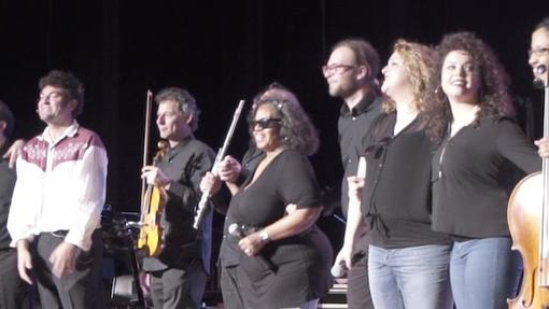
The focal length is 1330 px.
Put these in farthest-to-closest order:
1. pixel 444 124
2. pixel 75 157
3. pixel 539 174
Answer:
pixel 75 157 > pixel 444 124 > pixel 539 174

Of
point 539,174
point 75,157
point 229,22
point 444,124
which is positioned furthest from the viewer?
point 229,22

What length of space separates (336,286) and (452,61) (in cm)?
447

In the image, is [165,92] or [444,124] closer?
[444,124]

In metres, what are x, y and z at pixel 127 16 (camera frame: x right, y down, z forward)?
(-1.37, -1.28, 12.57)

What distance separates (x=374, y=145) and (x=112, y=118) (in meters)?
7.52

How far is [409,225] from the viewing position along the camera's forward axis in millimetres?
4816

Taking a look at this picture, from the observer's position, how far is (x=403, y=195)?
487cm

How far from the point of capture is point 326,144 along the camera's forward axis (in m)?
12.0

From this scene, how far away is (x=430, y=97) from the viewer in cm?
490

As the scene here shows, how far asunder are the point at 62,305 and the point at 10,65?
22.7 ft

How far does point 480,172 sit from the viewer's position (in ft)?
14.9

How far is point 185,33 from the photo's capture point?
1283 cm

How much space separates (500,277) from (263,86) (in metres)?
7.95

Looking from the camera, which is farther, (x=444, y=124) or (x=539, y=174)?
(x=444, y=124)

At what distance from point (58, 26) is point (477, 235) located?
926cm

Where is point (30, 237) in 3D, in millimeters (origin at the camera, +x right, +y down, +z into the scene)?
(-1161, 397, 6418)

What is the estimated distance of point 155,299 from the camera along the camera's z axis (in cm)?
626

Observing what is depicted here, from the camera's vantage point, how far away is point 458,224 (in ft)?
14.8

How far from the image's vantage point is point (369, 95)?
219 inches

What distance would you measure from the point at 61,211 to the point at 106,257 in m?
4.87

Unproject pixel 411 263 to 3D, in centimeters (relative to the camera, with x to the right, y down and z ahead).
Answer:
(50, 39, 479)

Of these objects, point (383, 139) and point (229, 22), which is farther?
point (229, 22)
